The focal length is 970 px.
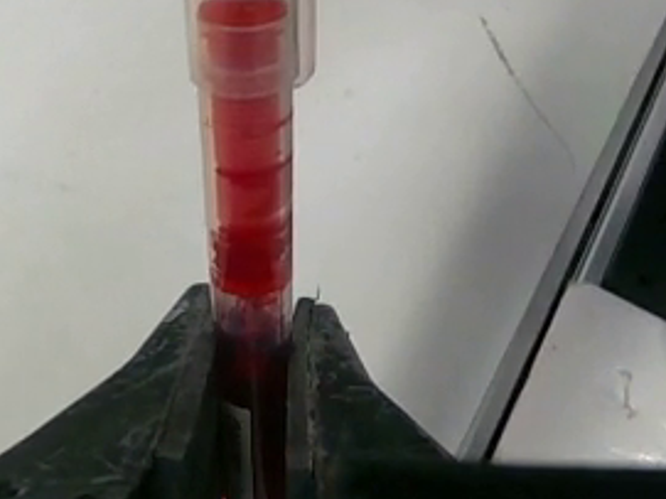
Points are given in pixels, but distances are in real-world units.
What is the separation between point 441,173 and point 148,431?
0.36 meters

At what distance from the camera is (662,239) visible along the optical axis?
431 mm

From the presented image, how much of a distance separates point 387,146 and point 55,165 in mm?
150

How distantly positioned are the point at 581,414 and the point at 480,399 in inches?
1.54

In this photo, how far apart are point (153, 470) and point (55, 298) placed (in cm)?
31.1

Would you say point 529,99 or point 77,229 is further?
point 529,99

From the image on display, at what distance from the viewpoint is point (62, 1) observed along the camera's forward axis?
1.534ft

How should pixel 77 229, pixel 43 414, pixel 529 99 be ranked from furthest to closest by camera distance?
pixel 529 99 > pixel 77 229 > pixel 43 414

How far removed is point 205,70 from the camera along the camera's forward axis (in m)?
0.10

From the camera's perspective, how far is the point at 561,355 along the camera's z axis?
395 millimetres

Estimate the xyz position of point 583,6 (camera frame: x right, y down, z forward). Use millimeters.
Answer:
(135, -131, 520)

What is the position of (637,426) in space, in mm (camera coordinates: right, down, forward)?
(119, 69, 383)

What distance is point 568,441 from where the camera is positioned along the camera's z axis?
375mm

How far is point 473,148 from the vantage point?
454mm

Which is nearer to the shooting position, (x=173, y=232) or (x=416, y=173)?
(x=173, y=232)

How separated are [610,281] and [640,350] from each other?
32mm

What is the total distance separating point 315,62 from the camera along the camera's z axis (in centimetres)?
46.6

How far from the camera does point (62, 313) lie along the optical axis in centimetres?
37.8

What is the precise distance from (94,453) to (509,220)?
0.36m

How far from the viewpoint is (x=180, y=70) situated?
0.46m

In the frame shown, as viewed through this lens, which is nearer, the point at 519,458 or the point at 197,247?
the point at 519,458

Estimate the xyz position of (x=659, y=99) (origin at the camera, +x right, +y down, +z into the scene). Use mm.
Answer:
(162, -75, 482)

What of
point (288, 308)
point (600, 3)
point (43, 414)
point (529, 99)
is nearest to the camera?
point (288, 308)
